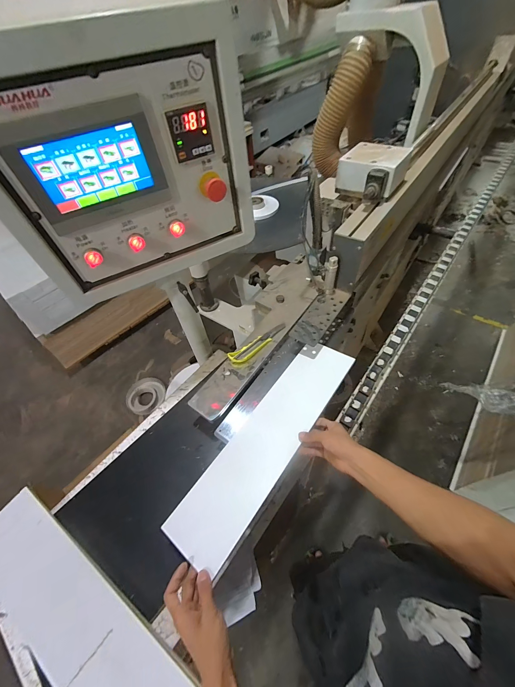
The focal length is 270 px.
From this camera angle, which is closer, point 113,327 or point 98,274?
point 98,274

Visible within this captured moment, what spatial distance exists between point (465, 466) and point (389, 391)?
485 mm

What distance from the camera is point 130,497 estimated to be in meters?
0.648

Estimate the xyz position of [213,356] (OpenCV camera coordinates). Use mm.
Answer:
(-146, 43, 895)

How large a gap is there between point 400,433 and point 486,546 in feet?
4.000

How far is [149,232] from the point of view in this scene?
20.08 inches

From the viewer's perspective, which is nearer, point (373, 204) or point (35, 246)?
point (35, 246)

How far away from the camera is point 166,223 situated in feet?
1.691

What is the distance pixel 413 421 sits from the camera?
58.04 inches

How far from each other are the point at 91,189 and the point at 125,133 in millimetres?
98

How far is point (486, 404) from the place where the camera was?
3.110 feet

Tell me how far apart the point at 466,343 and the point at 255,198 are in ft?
5.061

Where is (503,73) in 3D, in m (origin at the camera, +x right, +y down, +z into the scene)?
(1.304, -1.427, 1.429)

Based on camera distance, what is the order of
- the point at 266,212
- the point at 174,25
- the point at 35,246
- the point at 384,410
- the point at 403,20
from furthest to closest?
the point at 384,410 > the point at 266,212 > the point at 403,20 > the point at 35,246 > the point at 174,25

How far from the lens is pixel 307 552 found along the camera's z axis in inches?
46.61

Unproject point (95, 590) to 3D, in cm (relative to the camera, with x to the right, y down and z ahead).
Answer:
(-34.8, 53.2, 58.2)

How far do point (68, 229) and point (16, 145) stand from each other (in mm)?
115

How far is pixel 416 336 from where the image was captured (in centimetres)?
170.6

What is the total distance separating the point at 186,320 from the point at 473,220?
3.871 feet

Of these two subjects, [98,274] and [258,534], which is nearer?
[98,274]

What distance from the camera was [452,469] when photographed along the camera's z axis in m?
1.270

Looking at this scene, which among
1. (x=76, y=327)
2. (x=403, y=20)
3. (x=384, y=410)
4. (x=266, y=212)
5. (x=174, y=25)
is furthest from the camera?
(x=76, y=327)

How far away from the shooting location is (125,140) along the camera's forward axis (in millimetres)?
403
